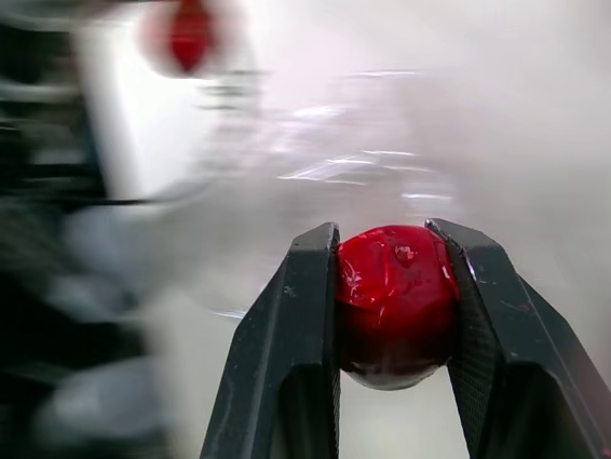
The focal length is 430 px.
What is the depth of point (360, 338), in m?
0.07
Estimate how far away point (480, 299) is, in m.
0.06
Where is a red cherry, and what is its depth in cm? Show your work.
Pixel: (396, 291)
Opposite edges: (397, 226), (397, 388)
Size in the image = 388 - 226 = 162 px
True size ≈ 2.9 cm
Distance from the camera = focal length · true size / size in the image = 430 · 2.9 / 162 = 7.7 cm
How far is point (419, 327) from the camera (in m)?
0.07
